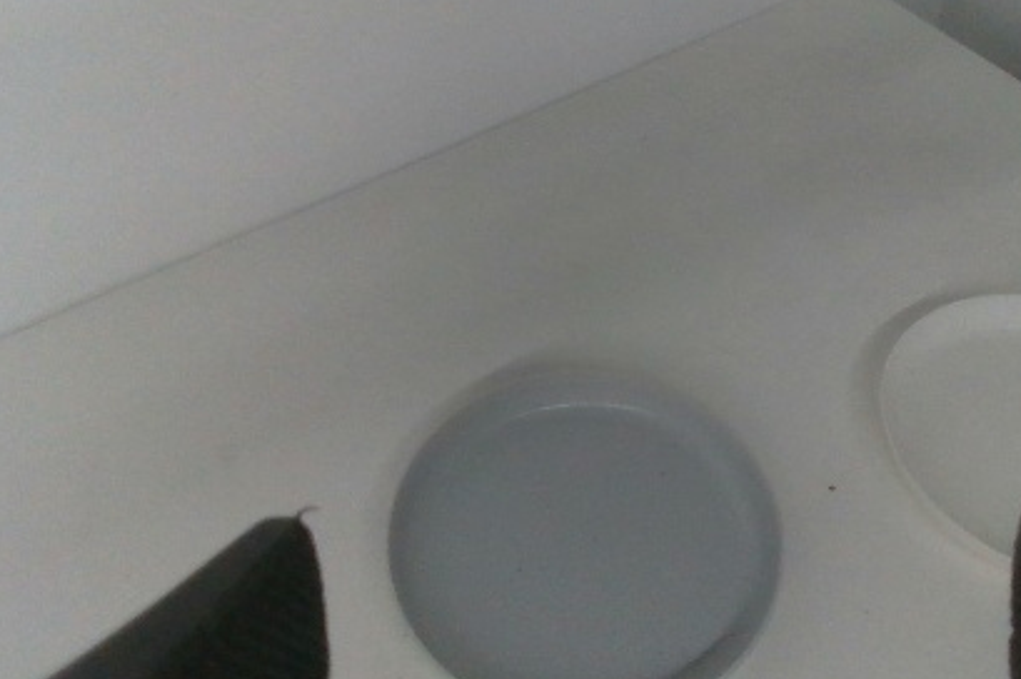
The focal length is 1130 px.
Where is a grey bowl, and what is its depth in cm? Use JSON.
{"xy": [577, 552], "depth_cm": 55.0}
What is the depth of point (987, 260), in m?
0.70
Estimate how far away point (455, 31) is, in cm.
69.8
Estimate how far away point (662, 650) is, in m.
0.51
